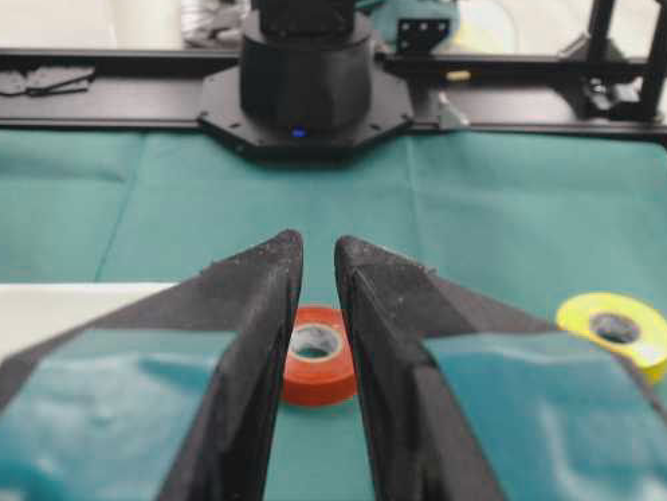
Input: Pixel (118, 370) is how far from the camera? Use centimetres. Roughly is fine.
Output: 9
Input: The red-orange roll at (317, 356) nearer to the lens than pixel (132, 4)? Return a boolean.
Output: True
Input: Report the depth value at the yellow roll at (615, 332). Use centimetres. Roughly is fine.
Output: 57
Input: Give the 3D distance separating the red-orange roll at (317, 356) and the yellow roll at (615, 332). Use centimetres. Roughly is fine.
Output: 20
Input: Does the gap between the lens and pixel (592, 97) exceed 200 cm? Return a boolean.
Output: False
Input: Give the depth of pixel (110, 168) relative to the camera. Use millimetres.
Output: 741
